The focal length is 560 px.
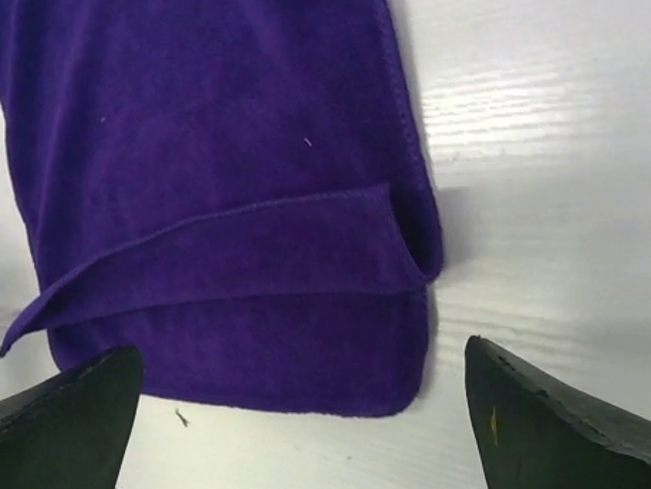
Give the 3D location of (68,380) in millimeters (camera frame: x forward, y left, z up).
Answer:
(109, 51, -27)

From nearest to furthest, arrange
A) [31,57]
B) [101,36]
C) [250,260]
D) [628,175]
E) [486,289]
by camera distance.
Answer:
[628,175], [486,289], [250,260], [101,36], [31,57]

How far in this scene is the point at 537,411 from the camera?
0.10 metres

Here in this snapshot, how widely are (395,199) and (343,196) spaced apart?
20mm

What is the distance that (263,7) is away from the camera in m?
0.23

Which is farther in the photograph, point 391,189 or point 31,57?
point 31,57

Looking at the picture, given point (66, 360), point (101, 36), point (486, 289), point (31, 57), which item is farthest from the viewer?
point (66, 360)

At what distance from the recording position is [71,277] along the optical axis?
32.2 centimetres

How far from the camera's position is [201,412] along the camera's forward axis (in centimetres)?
30.8

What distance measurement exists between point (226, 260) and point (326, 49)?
10.1 cm

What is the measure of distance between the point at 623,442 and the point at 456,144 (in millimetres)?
137

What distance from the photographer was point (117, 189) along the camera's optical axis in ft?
1.01

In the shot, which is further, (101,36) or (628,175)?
(101,36)

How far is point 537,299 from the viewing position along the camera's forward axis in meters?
0.19

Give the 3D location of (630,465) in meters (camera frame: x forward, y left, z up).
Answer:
(0.069, -0.038, -0.028)

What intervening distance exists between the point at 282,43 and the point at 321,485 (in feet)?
0.66

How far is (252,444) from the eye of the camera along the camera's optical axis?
287 mm

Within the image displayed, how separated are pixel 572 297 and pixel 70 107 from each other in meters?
0.28

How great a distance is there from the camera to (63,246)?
0.35 meters

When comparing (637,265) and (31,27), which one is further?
(31,27)

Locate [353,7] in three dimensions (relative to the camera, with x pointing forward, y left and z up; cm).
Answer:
(21.1, -1.0, 8.6)

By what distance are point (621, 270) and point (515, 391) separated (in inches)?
3.43

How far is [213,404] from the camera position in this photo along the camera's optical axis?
29.0 cm
